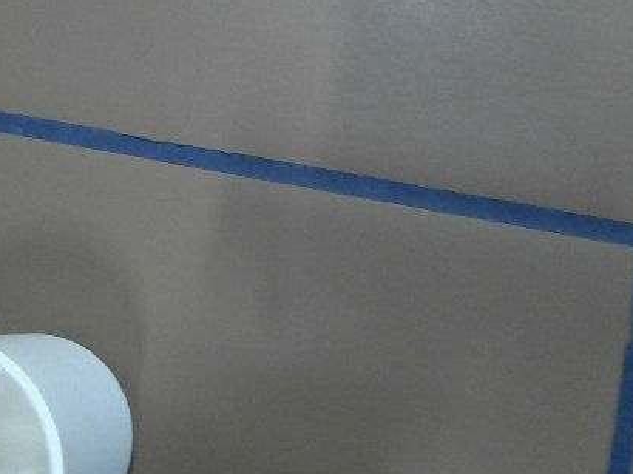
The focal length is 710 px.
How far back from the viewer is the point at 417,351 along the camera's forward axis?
0.307 meters

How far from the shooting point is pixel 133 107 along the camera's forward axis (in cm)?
32.6

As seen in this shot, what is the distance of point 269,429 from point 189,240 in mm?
90

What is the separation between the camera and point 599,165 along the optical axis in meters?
0.309

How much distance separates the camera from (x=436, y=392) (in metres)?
0.304

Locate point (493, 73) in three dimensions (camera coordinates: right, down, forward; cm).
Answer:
(7.8, -7.2, 31.6)

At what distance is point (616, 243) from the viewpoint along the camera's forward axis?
0.305 m

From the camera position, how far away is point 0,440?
31.0cm

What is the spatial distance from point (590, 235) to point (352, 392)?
0.122m

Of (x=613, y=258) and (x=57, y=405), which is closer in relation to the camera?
(x=57, y=405)

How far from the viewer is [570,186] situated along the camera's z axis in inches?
12.16

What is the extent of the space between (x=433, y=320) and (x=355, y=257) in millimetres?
43

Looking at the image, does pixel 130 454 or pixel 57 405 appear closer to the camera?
pixel 57 405

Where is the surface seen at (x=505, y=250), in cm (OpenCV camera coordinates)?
(8.1, 0.6, 30.8)

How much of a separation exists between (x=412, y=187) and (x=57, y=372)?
0.539 feet

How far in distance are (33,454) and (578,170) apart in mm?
266

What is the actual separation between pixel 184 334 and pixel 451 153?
142mm

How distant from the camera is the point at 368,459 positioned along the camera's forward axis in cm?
30.4

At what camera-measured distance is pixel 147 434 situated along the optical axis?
1.023 feet

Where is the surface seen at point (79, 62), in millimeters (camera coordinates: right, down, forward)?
(-110, -81, 330)
